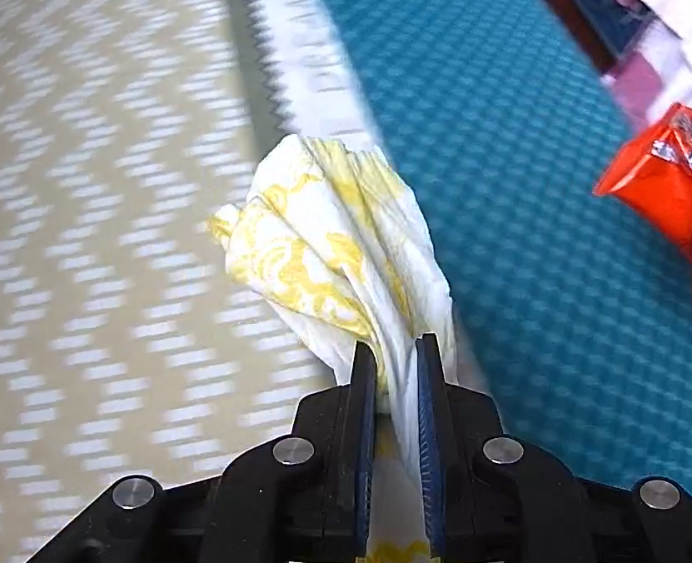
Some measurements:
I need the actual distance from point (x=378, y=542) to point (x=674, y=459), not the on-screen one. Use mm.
174 millimetres
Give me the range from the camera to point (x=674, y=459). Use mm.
199 millimetres
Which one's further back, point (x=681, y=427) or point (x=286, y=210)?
point (x=681, y=427)
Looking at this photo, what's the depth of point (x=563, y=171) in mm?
263 millimetres
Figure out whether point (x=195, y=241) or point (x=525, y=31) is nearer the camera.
point (x=195, y=241)
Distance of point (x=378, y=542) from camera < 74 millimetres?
no
